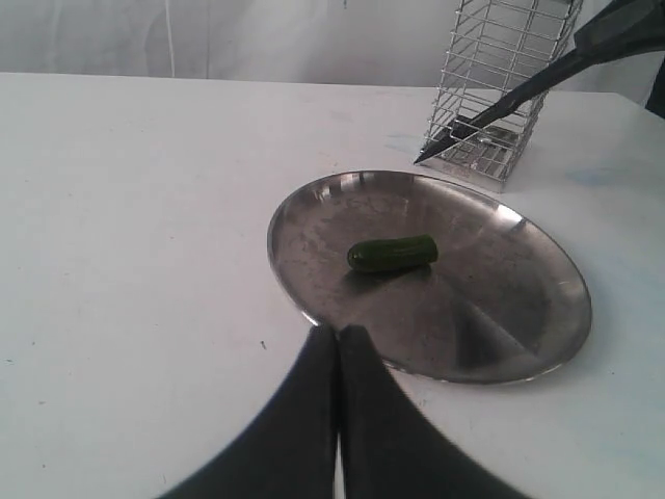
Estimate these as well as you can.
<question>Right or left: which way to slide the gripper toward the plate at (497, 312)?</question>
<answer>right</answer>
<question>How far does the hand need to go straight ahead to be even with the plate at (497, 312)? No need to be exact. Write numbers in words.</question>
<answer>twenty-four centimetres</answer>
